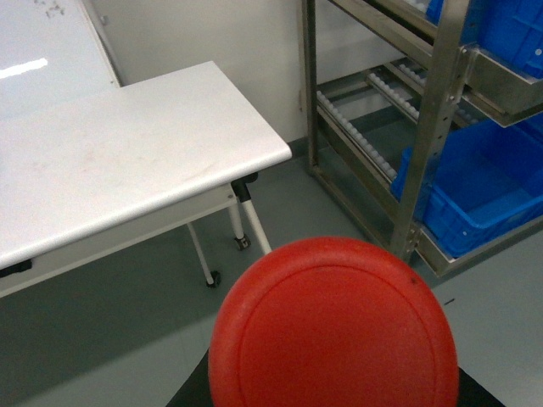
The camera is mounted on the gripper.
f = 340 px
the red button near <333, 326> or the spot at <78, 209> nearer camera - The red button near <333, 326>.
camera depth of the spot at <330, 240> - 74mm.
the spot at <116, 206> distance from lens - 560mm.
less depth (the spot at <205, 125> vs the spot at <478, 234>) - The spot at <205, 125>.
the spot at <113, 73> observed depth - 871mm.
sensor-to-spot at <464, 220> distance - 894mm.
